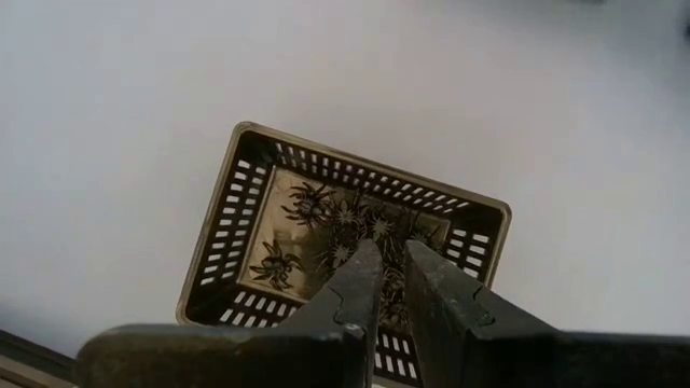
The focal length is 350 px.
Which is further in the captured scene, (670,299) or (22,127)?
(670,299)

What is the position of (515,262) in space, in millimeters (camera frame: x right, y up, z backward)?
(118, -46, -245)

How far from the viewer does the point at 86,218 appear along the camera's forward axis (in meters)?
0.230

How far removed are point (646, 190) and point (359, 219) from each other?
21.1cm

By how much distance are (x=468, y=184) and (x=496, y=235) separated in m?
0.060

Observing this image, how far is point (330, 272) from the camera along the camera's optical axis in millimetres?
236

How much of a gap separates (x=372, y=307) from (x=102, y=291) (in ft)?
0.769

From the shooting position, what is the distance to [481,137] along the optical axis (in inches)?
9.65

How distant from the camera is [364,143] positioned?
0.241 metres

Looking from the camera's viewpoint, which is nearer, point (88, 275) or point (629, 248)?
point (88, 275)

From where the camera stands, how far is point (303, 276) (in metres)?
0.235

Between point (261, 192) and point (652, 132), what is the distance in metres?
0.283

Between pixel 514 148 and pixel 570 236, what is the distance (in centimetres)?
7.5

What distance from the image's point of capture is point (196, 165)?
0.769ft

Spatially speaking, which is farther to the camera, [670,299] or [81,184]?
[670,299]

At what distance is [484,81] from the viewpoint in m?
0.246

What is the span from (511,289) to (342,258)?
4.79 inches

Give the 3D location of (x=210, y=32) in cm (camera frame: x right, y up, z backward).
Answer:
(-9.4, 11.2, -23.6)

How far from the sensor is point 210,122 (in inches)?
9.26

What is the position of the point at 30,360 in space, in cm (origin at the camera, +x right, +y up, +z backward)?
(-19.8, -10.2, -21.7)

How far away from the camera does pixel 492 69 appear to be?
24.6cm
